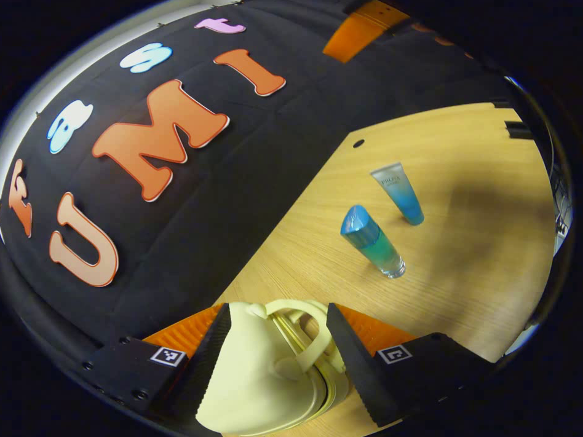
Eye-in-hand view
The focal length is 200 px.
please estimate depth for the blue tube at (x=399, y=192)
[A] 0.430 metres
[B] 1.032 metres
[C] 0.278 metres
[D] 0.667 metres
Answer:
C
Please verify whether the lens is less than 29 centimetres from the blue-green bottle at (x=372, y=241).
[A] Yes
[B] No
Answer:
A
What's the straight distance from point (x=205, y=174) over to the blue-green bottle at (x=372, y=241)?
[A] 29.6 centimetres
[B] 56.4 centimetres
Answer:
B
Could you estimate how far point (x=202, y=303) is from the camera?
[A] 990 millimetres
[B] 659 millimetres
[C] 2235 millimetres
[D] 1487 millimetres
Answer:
B
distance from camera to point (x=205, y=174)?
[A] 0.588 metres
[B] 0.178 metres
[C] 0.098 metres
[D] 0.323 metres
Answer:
A
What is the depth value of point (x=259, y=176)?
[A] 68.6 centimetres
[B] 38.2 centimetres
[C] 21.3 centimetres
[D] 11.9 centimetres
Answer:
A
